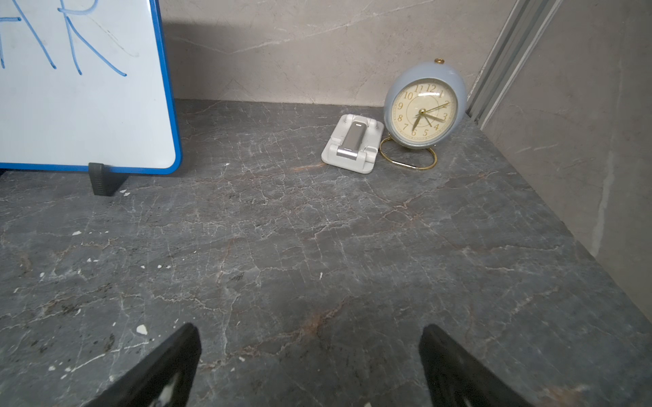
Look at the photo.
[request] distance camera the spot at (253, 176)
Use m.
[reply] 0.264 m
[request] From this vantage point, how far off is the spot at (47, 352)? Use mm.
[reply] 149 mm
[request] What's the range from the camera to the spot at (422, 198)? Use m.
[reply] 0.250 m
